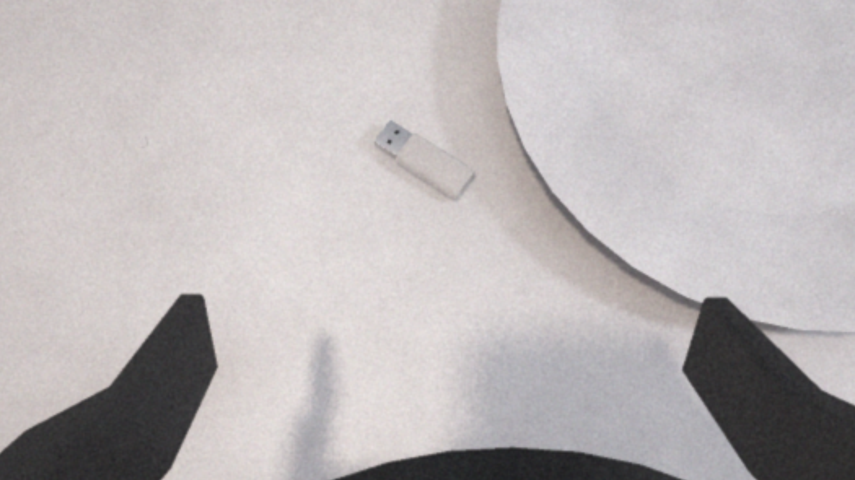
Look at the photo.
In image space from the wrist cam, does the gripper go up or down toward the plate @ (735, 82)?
up

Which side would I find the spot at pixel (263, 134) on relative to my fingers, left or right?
left

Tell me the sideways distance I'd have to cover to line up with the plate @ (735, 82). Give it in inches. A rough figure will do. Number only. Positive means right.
5

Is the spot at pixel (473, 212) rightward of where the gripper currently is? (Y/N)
Y

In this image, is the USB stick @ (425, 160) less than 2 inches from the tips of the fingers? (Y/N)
N

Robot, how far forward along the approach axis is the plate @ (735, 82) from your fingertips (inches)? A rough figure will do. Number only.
6

